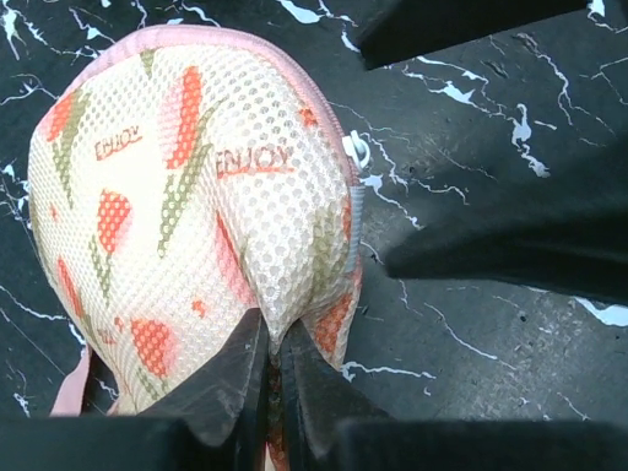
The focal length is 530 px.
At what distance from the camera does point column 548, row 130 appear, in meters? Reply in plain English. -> Point column 548, row 130 lies at roughly 0.284m from the camera.
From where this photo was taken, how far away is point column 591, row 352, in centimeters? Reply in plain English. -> Point column 591, row 352 is at a depth of 26.2cm.
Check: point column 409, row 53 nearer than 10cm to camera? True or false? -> false
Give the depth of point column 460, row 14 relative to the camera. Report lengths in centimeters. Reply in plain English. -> Point column 460, row 14 sits 16.9cm from the camera.
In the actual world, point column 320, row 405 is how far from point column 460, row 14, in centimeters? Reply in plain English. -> Between point column 320, row 405 and point column 460, row 14, the distance is 13.5cm.
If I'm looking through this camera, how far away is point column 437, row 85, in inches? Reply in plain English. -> From the viewpoint of this photo, point column 437, row 85 is 11.6in away.
